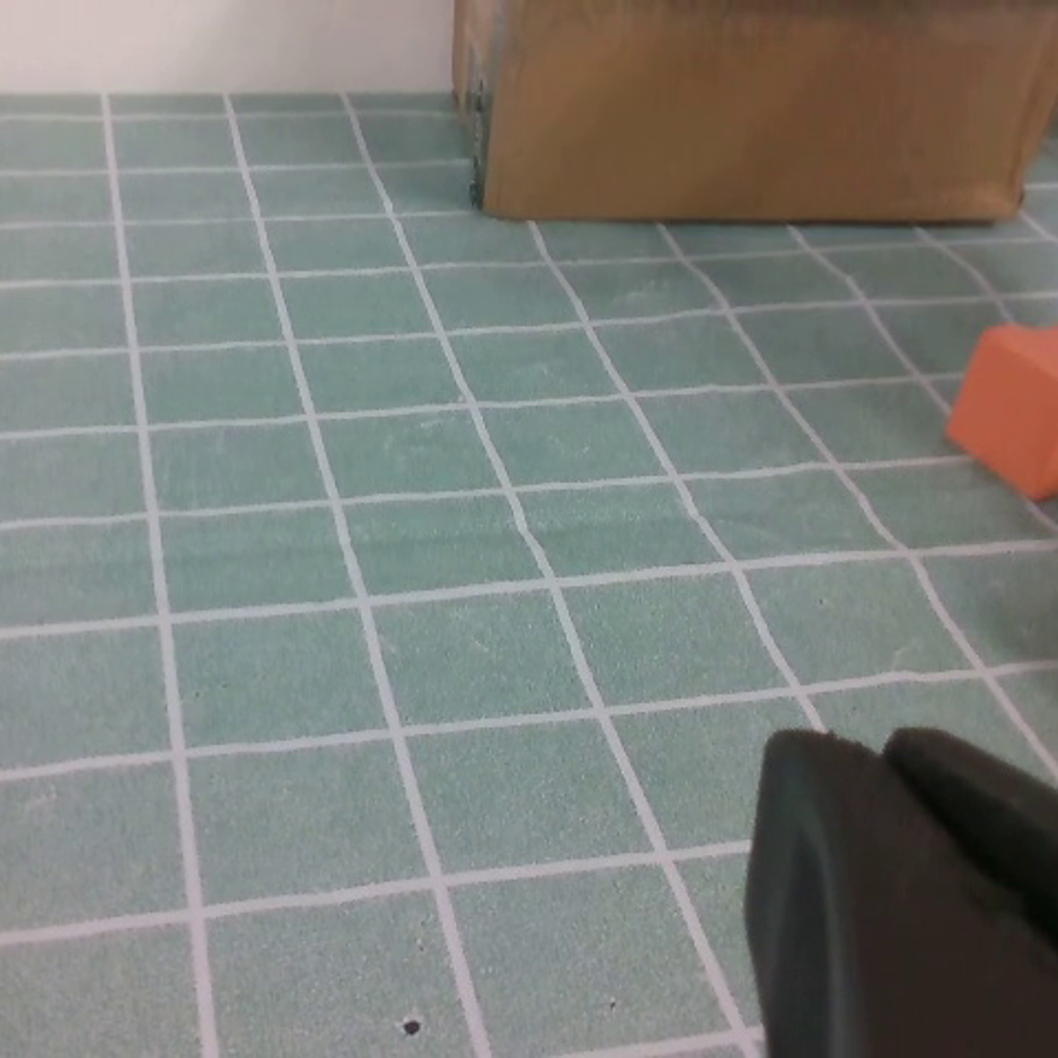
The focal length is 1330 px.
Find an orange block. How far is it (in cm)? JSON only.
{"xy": [1026, 402], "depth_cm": 35.9}
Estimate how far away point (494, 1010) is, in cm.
25.0
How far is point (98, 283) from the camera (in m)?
0.43
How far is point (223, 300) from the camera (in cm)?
43.1
